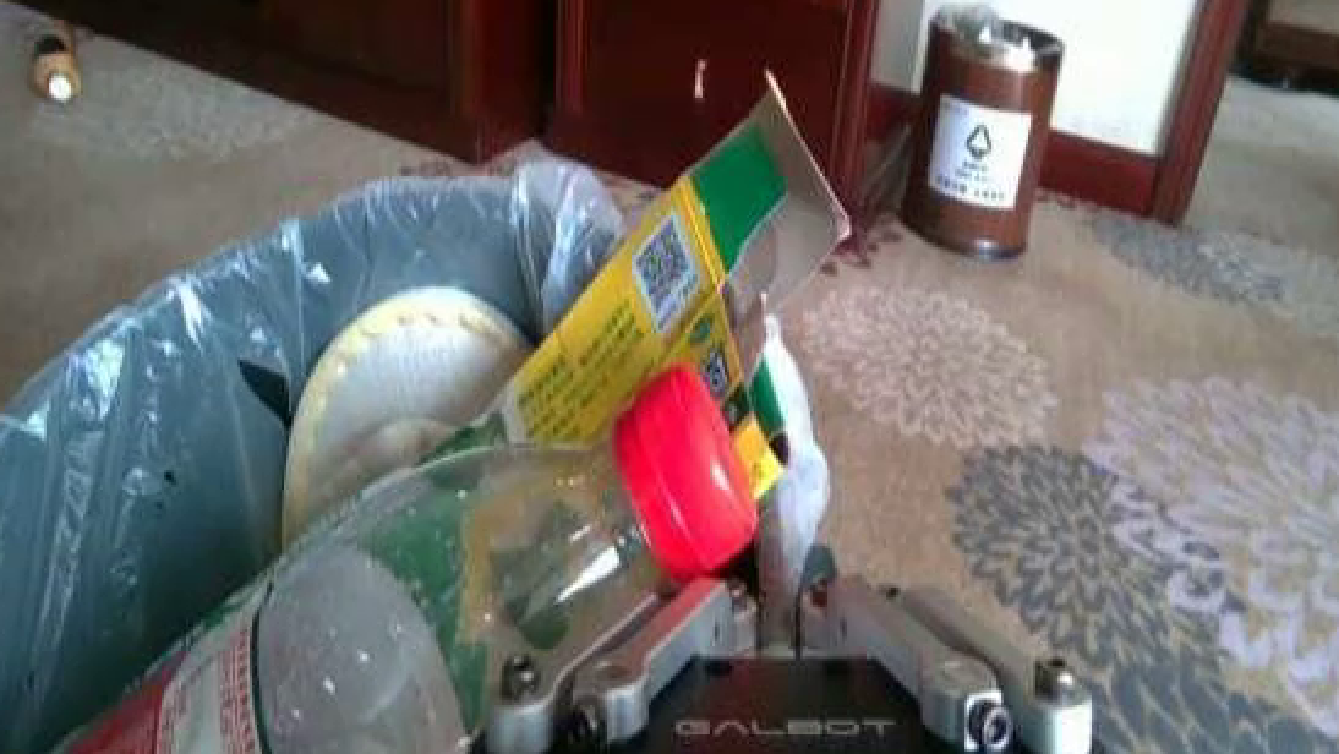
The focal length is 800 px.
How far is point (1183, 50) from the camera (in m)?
1.515
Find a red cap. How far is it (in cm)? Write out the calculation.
Location: (686, 478)
Endpoints: (630, 495), (733, 452)
Size in the image = sqrt((733 - 630)**2 + (495 - 452)**2) = 112 px
Actual size ~ 2.1 cm
Distance = focal length * actual size / size in the image = 800 * 2.1 / 112 = 15.0 cm
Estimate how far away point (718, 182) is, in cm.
21.2
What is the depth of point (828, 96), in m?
1.275
